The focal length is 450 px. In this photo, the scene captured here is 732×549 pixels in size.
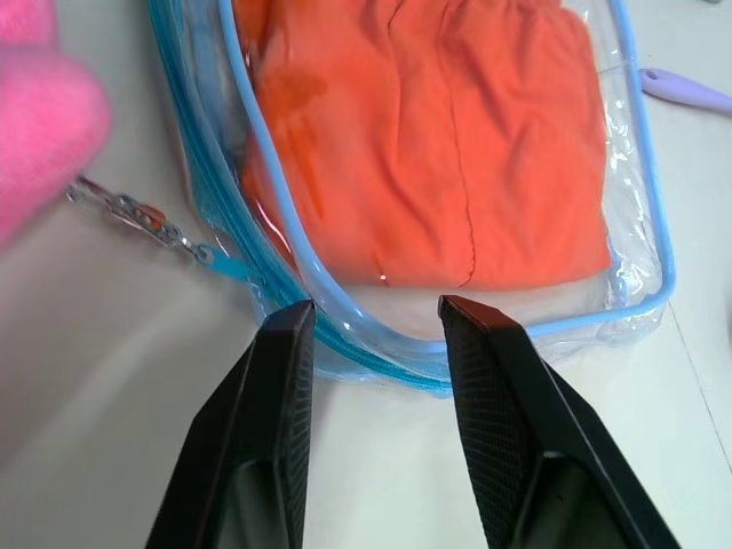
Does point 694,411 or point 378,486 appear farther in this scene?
point 694,411

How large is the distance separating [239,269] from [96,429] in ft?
0.173

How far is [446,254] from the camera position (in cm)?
13.6

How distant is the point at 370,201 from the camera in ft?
0.420

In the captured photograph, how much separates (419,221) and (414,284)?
19mm

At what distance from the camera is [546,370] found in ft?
0.225

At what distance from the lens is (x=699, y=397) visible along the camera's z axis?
24.4cm

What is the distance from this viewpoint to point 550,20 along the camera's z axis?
0.588ft

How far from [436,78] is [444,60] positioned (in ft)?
0.034

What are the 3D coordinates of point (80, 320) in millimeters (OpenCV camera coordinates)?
(-72, 12, 117)

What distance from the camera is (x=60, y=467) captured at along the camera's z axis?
0.346ft

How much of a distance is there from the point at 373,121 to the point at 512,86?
0.064 meters

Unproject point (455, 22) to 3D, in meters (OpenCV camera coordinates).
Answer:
(0.034, -0.089, 0.160)

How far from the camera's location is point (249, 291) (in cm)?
12.6

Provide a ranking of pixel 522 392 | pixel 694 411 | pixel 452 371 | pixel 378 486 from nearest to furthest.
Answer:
pixel 522 392 → pixel 452 371 → pixel 378 486 → pixel 694 411

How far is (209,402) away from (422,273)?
8.1 centimetres

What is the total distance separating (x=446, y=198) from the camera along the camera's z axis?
0.459ft

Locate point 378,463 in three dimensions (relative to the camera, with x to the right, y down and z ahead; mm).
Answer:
(6, 57, 135)

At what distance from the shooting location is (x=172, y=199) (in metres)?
0.131

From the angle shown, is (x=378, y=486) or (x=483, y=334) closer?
(x=483, y=334)

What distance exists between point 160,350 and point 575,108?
16.7 cm

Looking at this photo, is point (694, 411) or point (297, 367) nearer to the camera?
point (297, 367)

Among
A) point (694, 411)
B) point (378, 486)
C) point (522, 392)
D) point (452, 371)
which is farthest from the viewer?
point (694, 411)
